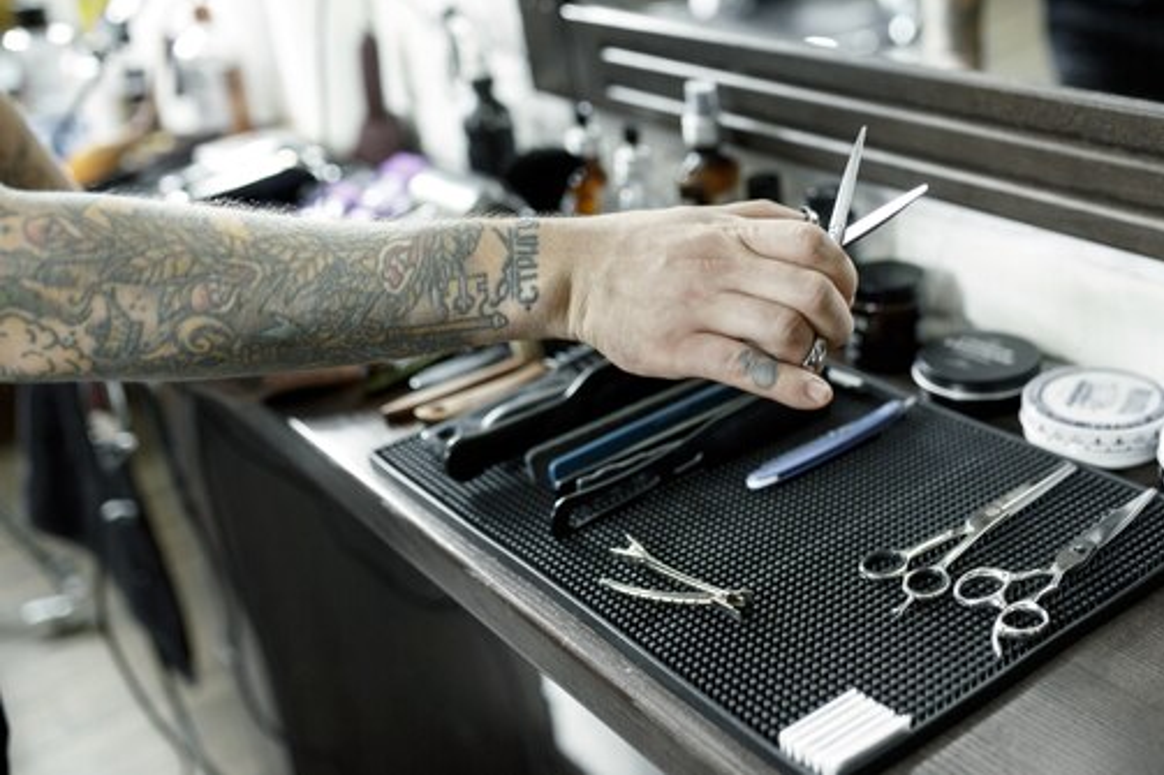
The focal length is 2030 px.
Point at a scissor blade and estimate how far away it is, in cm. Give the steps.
Pixel: (848, 188)
Opposite edges: (836, 241), (864, 126)
Size in pixels = √((864 - 836)² + (241 - 126)²) = 118 px
Physical size ≈ 6.6 cm
Distance from the camera = focal length × physical size / size in pixels = 2030 × 6.6 / 118 = 113.5 cm
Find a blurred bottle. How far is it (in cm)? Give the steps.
Pixel: (477, 100)
Opposite edges: (452, 8), (501, 181)
Size in pixels = √((501 - 452)² + (181 - 8)²) = 180 px
Physical size ≈ 14.7 cm
Distance from the camera = focal length × physical size / size in pixels = 2030 × 14.7 / 180 = 165.8 cm
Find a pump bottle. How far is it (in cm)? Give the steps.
Pixel: (704, 151)
Opposite edges: (697, 79), (711, 204)
Size in pixels = √((711 - 697)² + (204 - 79)²) = 126 px
Physical size ≈ 8.8 cm
Distance from the camera = focal length × physical size / size in pixels = 2030 × 8.8 / 126 = 141.8 cm
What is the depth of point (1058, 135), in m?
1.233
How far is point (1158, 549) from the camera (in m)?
1.086
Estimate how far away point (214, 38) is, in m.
2.032
